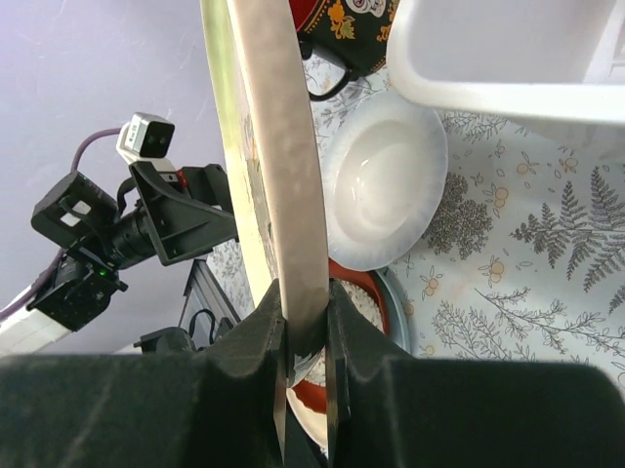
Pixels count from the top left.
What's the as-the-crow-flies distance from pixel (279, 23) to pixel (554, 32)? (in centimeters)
~21.5 centimeters
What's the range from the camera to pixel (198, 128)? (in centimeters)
~74.4 centimeters
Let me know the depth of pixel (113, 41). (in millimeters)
~629 millimeters
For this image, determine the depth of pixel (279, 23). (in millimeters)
~83 millimeters
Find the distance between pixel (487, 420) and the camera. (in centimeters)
~3.1 centimeters
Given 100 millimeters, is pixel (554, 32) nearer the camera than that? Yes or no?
no
